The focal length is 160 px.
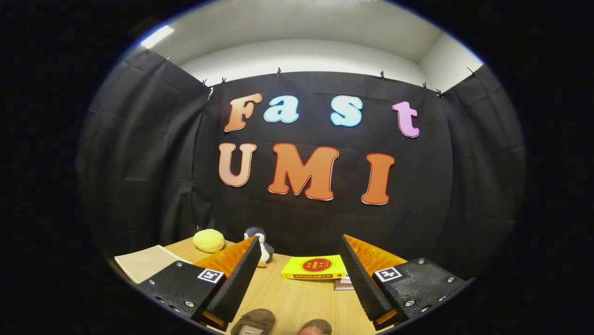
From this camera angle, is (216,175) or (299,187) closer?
(299,187)

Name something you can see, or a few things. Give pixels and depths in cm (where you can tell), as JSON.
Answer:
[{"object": "light wood-grain tabletop", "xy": [295, 301]}, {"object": "small plush penguin", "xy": [262, 244]}, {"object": "pale yellow round plush", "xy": [209, 240], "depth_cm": 57.8}, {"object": "cream sheet", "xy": [145, 262]}, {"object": "bright yellow flat box", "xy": [314, 268], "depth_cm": 48.0}]

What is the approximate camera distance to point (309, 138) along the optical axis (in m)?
0.86

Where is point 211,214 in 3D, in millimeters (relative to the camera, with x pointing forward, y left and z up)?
(1029, 665, -404)

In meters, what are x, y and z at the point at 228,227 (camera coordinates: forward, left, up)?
(0.947, 0.485, -0.476)

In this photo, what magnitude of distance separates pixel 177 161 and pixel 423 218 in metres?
1.69

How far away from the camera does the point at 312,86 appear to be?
0.93m

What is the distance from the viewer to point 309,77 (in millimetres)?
956

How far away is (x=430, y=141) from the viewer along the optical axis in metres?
0.70

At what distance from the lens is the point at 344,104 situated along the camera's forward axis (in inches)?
33.75

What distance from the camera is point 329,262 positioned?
0.51m

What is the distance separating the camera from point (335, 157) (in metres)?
0.81

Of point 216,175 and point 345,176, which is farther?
point 216,175

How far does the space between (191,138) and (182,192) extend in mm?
473

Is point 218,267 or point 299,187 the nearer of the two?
point 218,267

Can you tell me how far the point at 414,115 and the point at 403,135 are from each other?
22.9 centimetres

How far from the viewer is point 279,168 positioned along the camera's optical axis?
87.0cm

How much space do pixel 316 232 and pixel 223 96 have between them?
1373 mm
